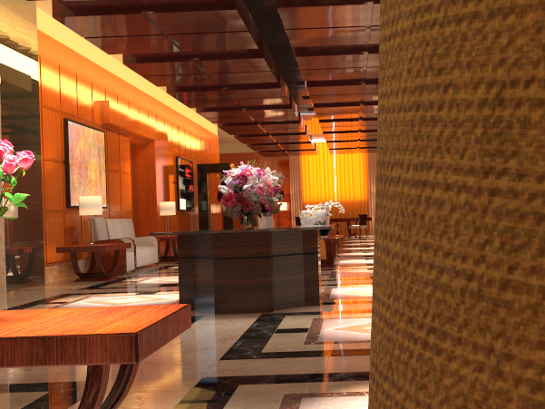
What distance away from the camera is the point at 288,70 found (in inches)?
715

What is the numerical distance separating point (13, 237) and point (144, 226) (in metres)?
7.62

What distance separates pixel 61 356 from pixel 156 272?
1159 cm

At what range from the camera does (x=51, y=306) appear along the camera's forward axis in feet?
28.4

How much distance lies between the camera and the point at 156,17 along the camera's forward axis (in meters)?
9.74

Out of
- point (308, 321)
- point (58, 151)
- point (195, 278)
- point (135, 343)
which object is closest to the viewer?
point (135, 343)

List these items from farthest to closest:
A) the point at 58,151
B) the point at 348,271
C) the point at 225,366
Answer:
1. the point at 58,151
2. the point at 348,271
3. the point at 225,366

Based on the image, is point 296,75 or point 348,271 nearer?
point 348,271

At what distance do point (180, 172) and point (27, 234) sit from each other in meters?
10.4

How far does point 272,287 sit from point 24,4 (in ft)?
22.4

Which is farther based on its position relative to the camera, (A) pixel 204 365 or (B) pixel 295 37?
(B) pixel 295 37

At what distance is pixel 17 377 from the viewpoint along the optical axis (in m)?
4.59

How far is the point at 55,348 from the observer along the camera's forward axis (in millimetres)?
2232

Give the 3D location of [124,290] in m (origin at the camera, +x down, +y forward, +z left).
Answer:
(1.08, 10.24, 1.84)

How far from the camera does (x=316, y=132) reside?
31763 mm

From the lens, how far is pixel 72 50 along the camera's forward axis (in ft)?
45.8

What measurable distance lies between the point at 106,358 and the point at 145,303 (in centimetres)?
636

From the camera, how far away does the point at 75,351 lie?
7.30ft

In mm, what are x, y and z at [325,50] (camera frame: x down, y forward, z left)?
(-2350, 12219, -803)

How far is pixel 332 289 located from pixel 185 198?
13.7m

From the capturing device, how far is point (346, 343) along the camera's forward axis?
522cm

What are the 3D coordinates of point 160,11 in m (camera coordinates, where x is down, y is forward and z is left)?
(-2.26, 9.53, 1.30)

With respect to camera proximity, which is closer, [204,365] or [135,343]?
[135,343]
